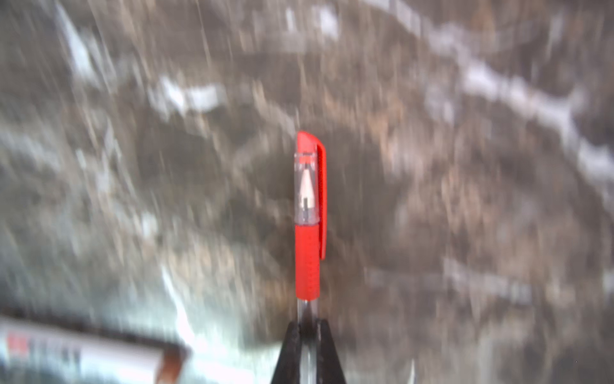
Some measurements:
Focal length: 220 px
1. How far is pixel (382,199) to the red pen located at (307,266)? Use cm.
Around 4.4 cm
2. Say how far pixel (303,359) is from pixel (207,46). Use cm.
Around 13.1 cm
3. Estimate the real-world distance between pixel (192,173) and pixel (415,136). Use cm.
Around 10.2 cm
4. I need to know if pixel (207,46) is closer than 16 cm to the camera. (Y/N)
Y
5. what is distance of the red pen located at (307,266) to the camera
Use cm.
Around 8.8 cm
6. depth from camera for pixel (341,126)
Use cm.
Around 9.7 cm
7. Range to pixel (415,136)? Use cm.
Around 9.8 cm
